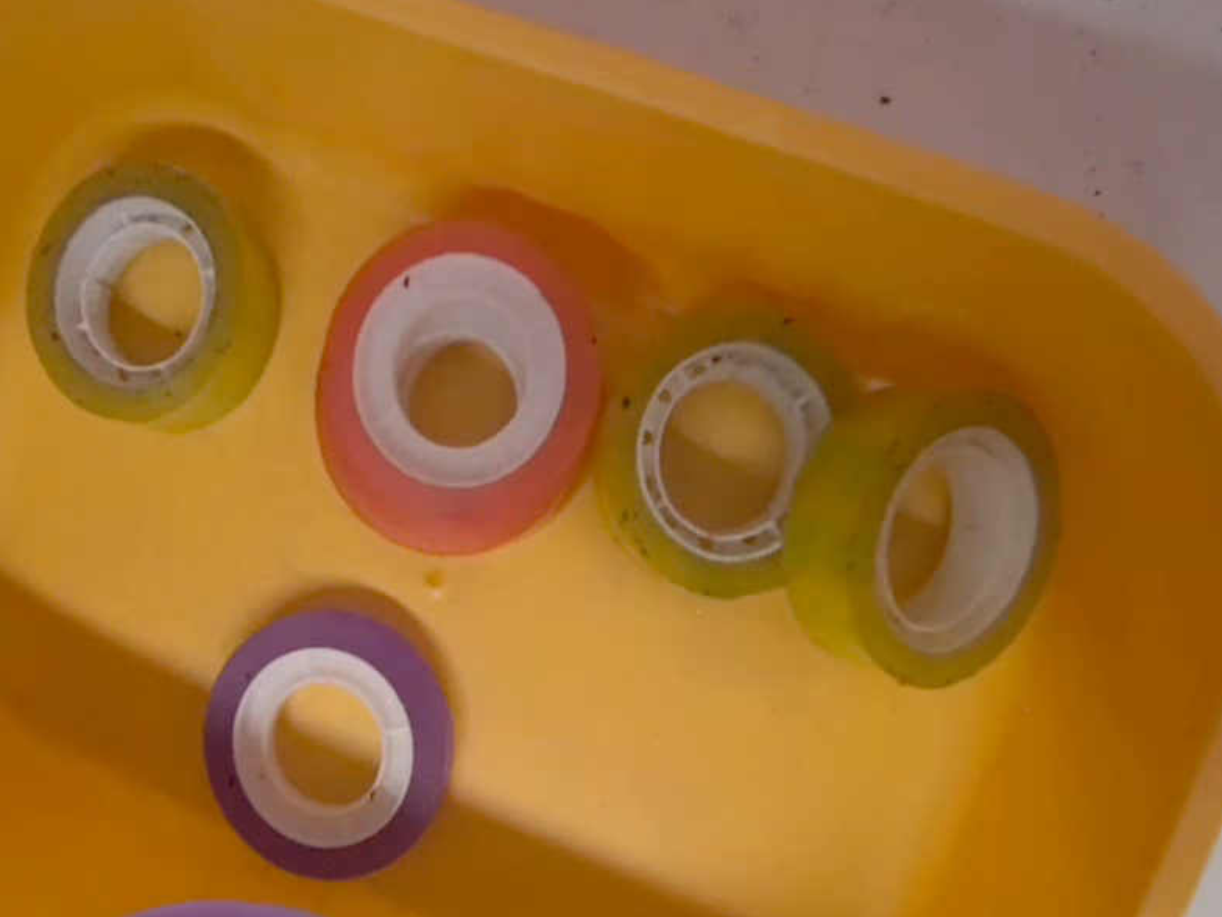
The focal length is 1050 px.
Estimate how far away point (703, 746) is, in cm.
21.5
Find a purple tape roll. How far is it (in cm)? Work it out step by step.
Location: (321, 651)
Opposite edges: (328, 610), (328, 878)
Apparent size = 878 − 610 = 268 px
Actual size ≈ 5.4 cm
Distance = focal length × actual size / apparent size = 1050 × 5.4 / 268 = 21.2 cm
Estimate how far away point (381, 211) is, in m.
0.219
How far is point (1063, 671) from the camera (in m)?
0.186
